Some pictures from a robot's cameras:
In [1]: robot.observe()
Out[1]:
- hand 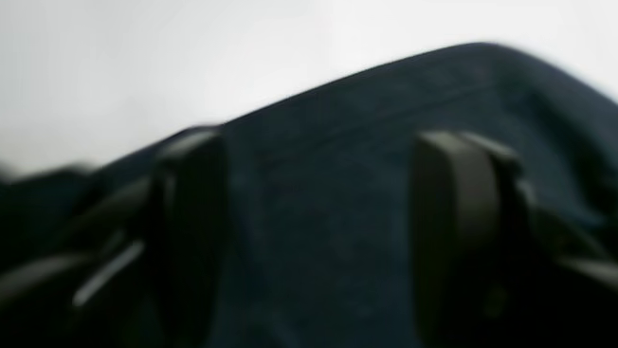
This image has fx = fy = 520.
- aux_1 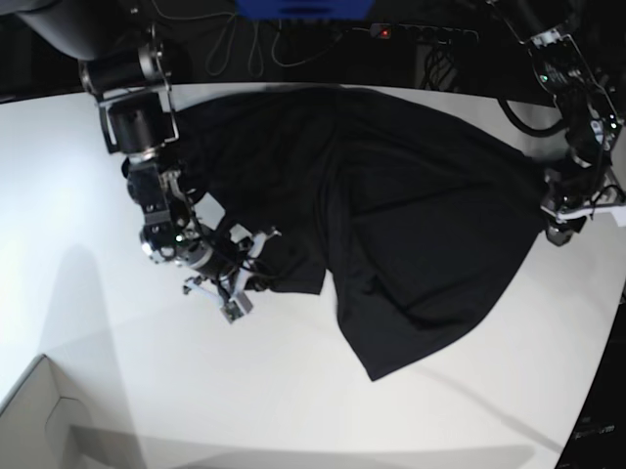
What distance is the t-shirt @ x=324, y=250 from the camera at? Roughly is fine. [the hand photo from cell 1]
21cm.
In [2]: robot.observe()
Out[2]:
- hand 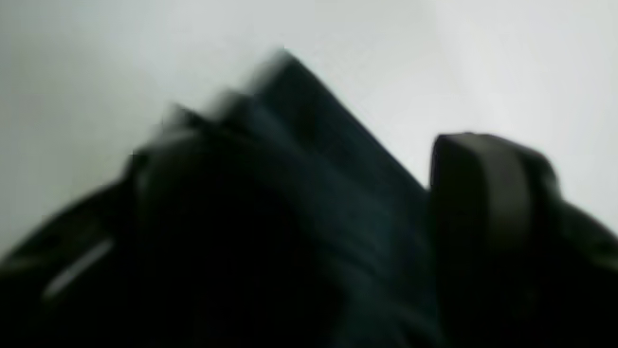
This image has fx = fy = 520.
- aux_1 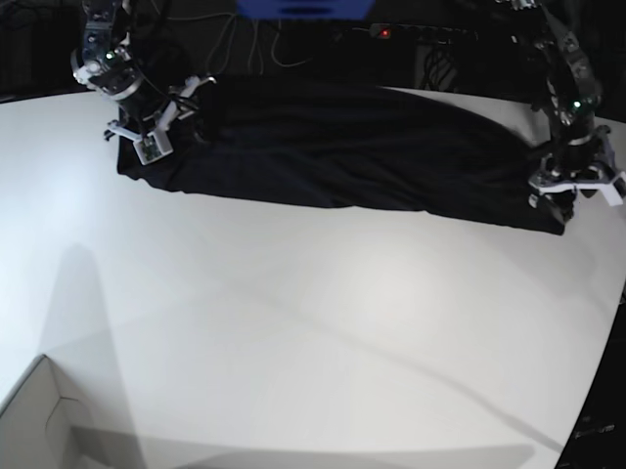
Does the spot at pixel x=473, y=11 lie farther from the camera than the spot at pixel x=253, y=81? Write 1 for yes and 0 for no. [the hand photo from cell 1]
1
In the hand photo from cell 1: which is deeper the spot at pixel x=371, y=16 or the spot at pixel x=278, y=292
The spot at pixel x=371, y=16.
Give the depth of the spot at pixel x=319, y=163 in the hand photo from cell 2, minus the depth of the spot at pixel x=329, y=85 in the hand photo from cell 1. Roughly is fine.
-3cm.
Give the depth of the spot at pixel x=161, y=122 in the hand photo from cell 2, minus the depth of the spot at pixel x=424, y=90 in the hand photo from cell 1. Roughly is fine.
-4cm.
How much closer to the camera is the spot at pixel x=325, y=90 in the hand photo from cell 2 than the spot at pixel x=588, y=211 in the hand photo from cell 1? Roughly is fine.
7cm.
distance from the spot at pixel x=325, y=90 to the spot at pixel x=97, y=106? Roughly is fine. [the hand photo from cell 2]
10cm.
